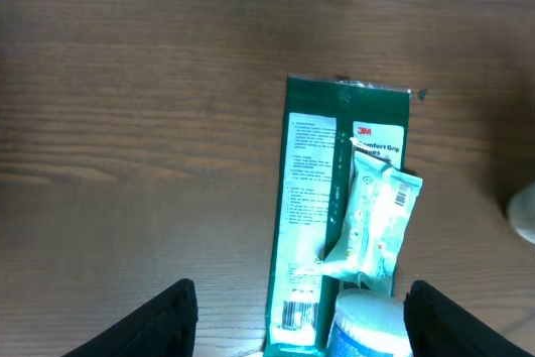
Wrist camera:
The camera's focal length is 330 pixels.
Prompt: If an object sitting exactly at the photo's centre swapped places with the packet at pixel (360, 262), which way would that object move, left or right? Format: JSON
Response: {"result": "right"}

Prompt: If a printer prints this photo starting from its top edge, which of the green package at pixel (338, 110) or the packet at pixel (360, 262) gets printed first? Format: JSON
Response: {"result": "the green package"}

